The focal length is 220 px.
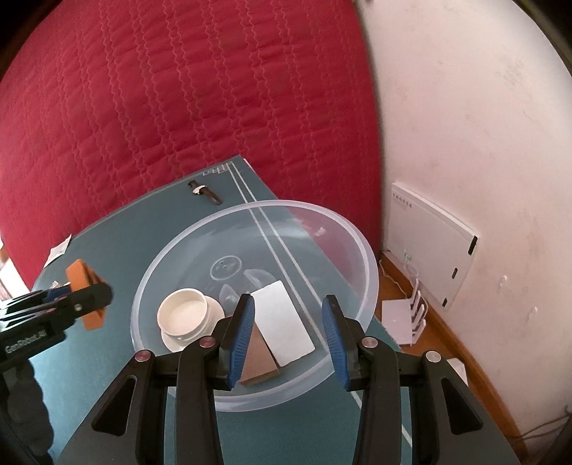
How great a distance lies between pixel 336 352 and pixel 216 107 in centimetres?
61.8

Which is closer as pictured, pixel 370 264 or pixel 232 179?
pixel 370 264

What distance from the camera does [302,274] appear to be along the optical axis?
0.212 metres

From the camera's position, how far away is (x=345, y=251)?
0.662ft

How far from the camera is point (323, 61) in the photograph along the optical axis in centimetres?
49.3

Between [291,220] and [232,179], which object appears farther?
[232,179]

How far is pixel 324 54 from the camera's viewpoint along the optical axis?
480mm

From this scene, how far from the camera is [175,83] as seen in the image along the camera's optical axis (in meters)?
0.417

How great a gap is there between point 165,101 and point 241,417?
2.165 feet

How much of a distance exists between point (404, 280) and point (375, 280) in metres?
0.865

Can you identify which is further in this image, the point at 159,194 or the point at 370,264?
the point at 159,194

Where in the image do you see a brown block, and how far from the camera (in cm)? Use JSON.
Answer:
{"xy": [259, 361], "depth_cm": 13.5}

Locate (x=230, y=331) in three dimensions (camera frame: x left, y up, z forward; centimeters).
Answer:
(2.4, -3.7, 8.4)

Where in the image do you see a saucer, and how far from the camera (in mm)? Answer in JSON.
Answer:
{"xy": [217, 307], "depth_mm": 175}

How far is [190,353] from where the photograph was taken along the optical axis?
6.8 cm

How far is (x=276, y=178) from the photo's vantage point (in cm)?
65.6

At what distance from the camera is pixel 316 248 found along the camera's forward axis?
23.6 cm

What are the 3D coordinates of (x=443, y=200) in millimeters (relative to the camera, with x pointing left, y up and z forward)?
(-480, 129, 549)

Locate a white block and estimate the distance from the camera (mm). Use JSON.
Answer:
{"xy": [284, 324], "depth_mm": 148}

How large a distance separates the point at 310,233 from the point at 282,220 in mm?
39
